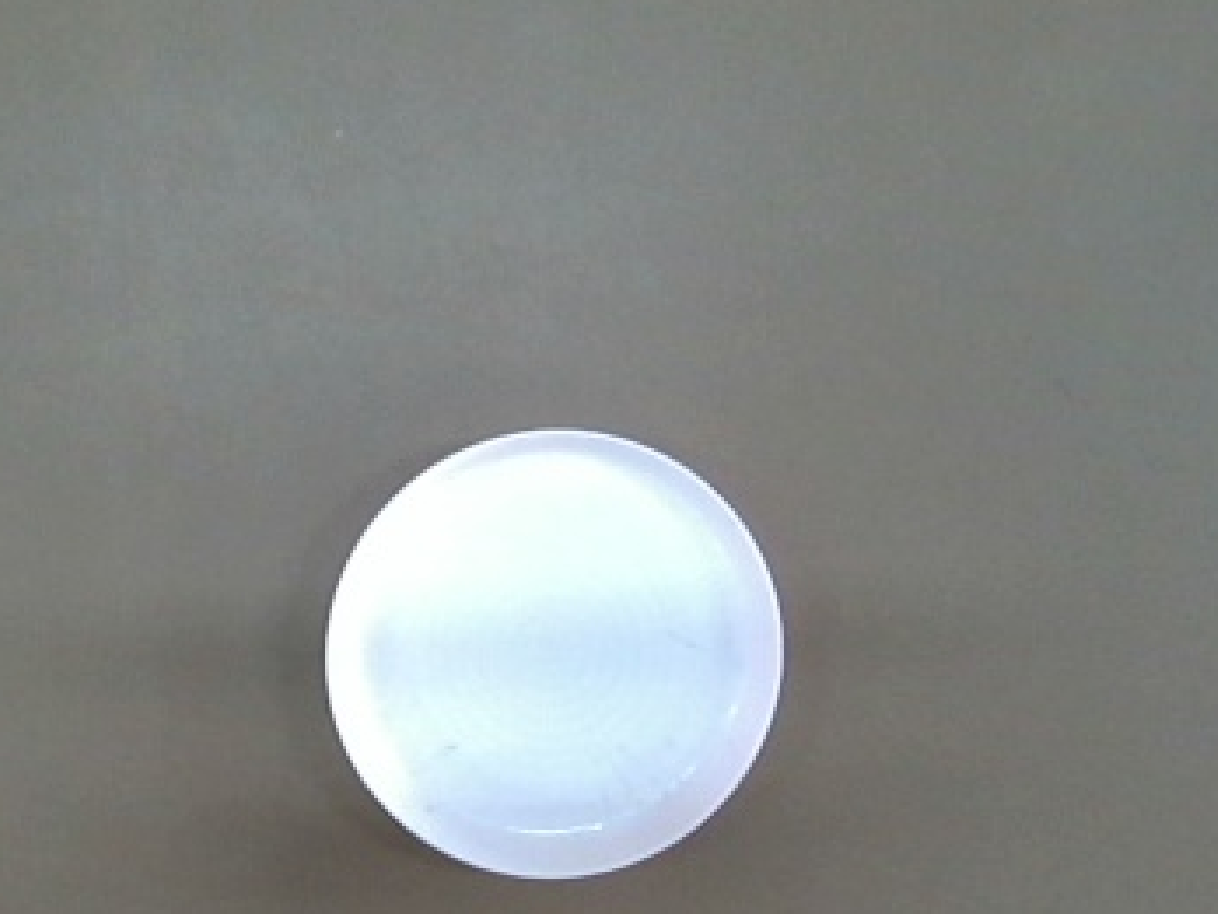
Is the white plate located at (551, 646) small enough across to fit a 0.09 m opening? No
Tell me the distance between the camera and the white plate located at (551, 646). [metres] Digits only. 0.564
